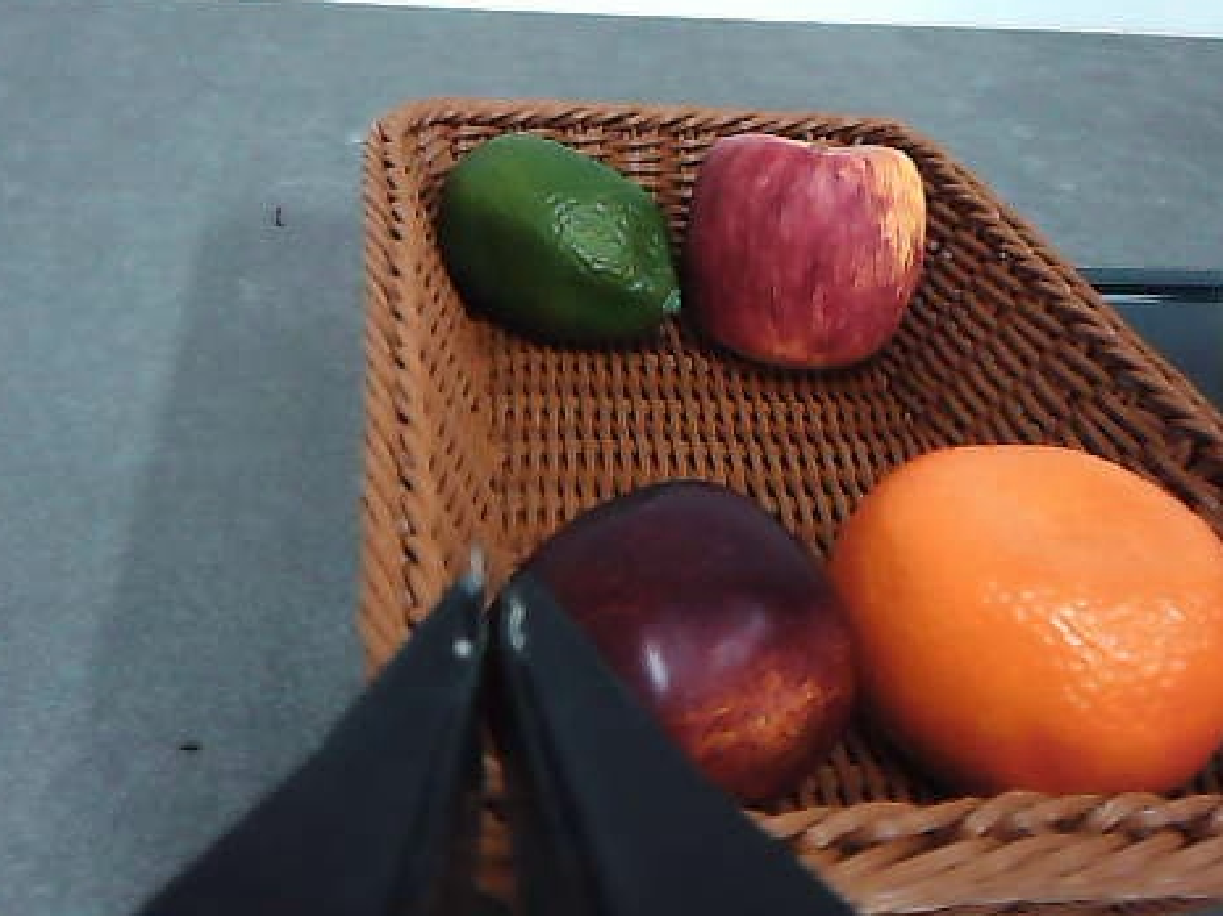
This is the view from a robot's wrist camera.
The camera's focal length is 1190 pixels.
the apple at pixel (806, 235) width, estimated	68 millimeters
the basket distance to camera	340 millimeters
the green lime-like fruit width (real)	58 millimeters
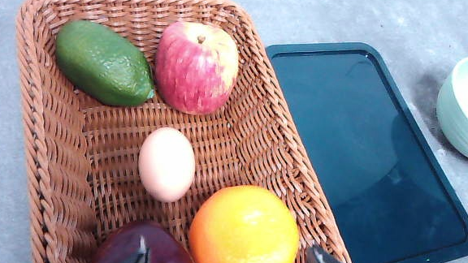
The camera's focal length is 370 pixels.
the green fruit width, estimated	54 millimeters
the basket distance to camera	283 millimeters
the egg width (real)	42 millimeters
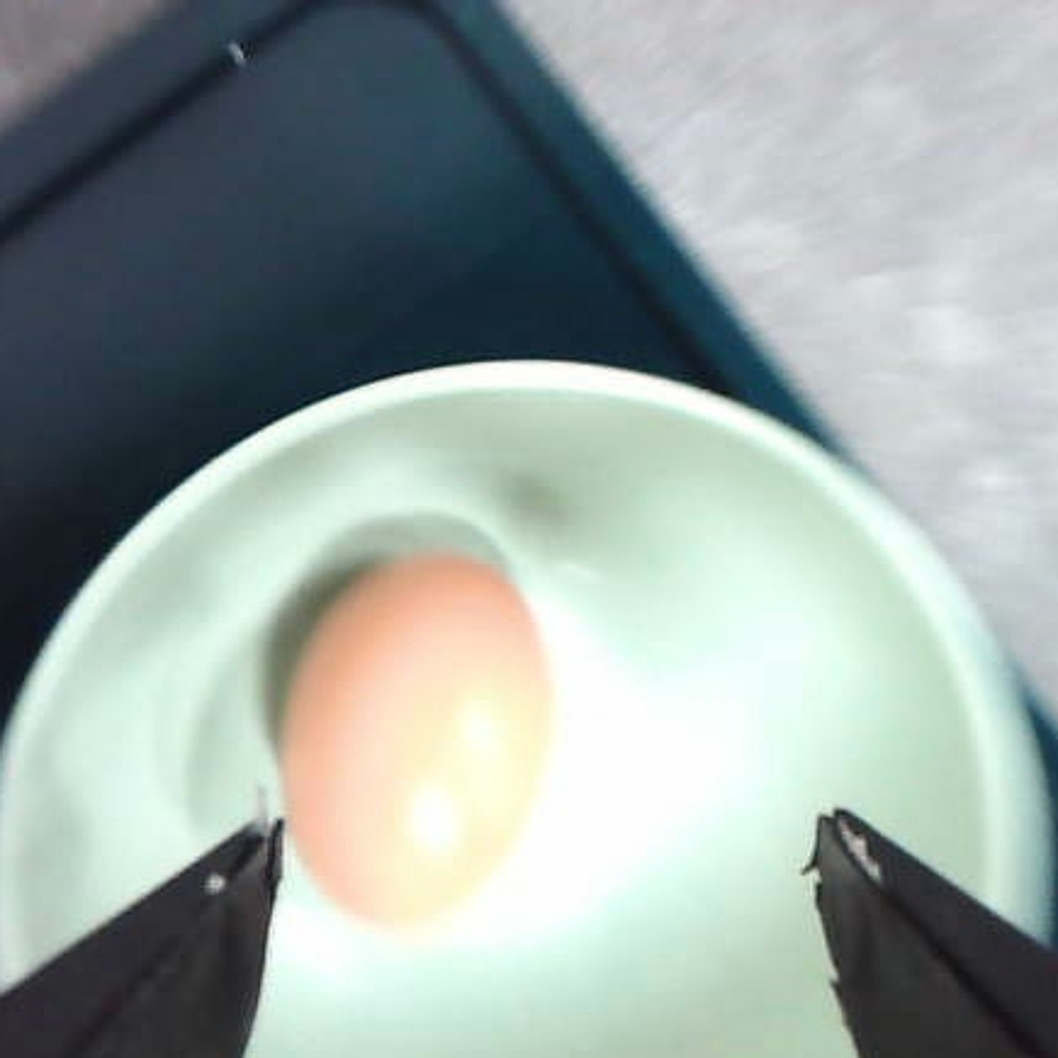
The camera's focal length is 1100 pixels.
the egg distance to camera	167 millimeters
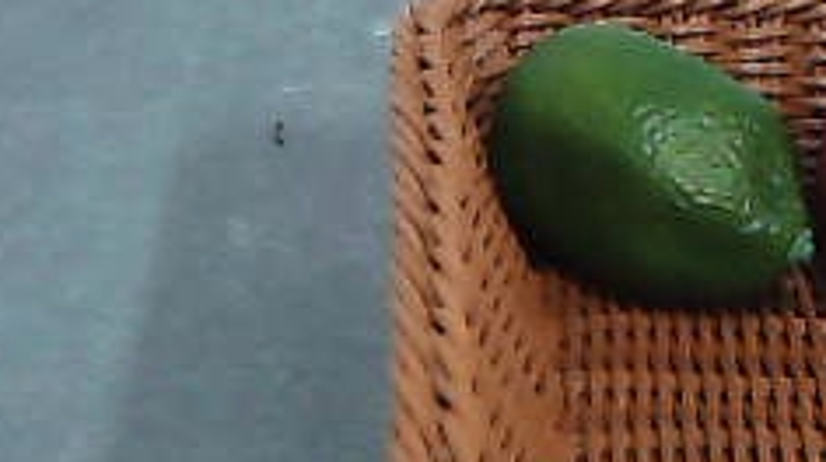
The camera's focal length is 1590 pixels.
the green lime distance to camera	353 millimeters
